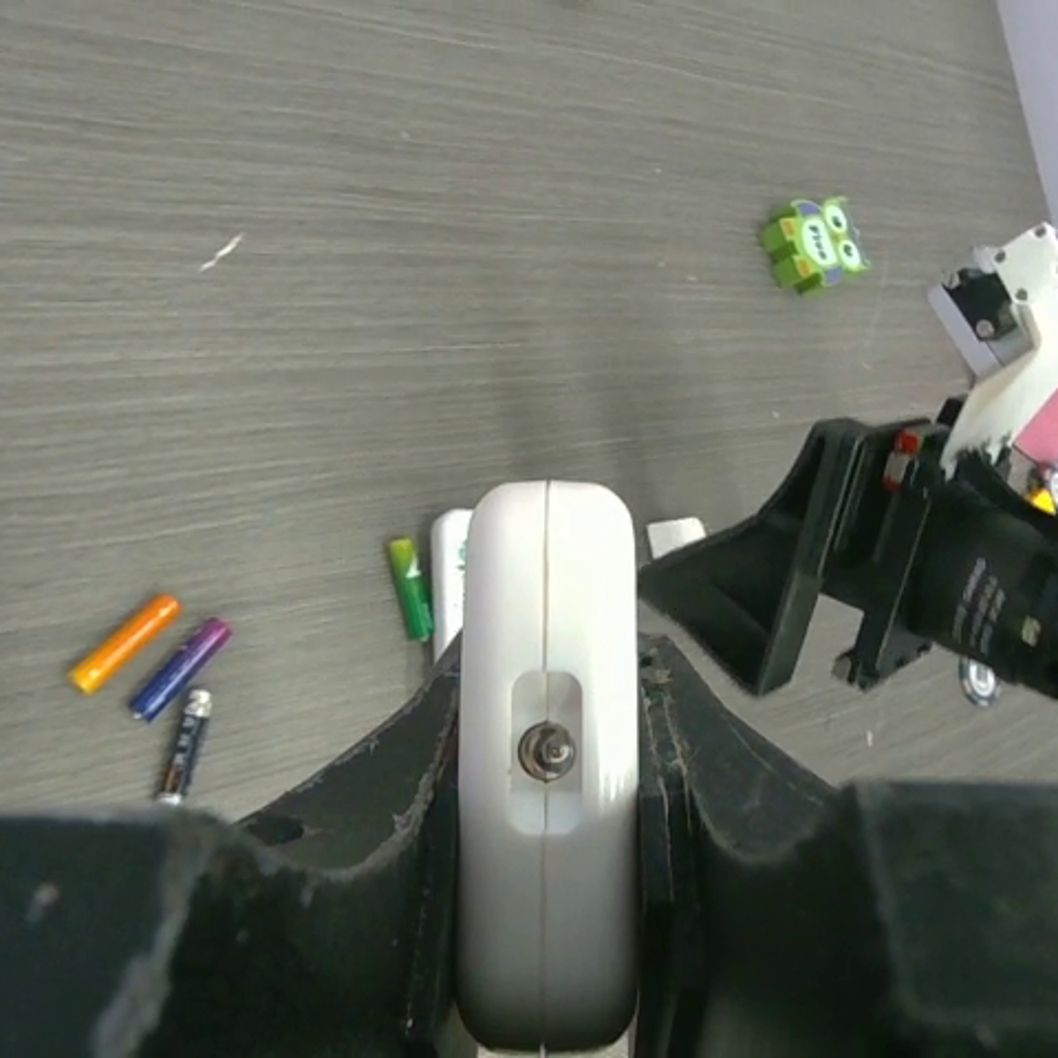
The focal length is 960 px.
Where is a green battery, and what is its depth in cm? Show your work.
Position in the image: (404, 556)
Opposite edges: (398, 538), (424, 638)
Span in pixels = √((424 - 398)² + (638 - 538)²) = 103 px
Actual span ≈ 4.4 cm
Depth = focal length · actual span / span in pixels = 960 · 4.4 / 103 = 41.0 cm
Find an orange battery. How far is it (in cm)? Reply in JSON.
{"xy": [98, 666], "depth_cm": 32.7}
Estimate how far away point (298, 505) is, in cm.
38.7
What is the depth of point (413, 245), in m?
0.44
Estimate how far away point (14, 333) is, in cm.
34.1
